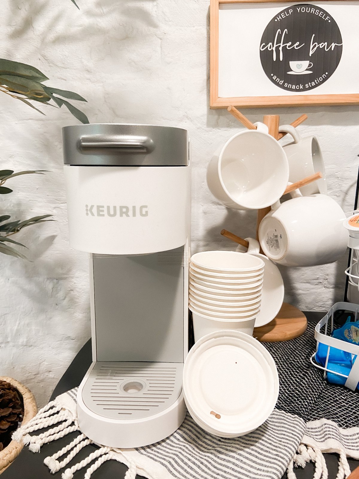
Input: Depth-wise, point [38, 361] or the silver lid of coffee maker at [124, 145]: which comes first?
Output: the silver lid of coffee maker at [124, 145]
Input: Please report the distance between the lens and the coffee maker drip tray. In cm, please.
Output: 45.2 cm
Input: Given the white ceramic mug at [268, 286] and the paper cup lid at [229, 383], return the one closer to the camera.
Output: the paper cup lid
